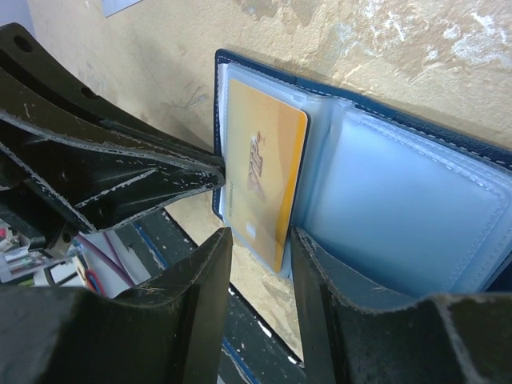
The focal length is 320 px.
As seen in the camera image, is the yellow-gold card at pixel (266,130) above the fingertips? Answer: Yes.
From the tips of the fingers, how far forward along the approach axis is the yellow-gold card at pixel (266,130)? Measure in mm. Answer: Counting only the direction the gripper points, the yellow-gold card is ahead of the jaw tips by 27 mm.
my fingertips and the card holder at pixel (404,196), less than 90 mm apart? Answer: yes
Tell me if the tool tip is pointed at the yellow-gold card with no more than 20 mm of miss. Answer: no
